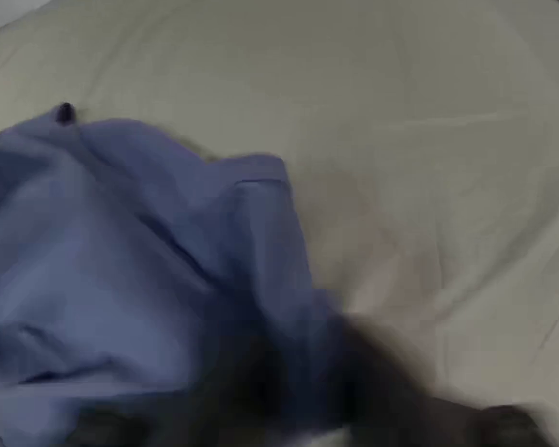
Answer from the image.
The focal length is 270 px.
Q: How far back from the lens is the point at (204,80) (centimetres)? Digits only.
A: 18
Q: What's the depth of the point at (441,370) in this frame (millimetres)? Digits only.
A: 101
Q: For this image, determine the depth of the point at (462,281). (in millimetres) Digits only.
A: 114
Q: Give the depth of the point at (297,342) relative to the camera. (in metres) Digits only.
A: 0.09
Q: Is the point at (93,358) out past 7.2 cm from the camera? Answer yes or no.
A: yes
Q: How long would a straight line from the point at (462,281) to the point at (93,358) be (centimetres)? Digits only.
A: 18
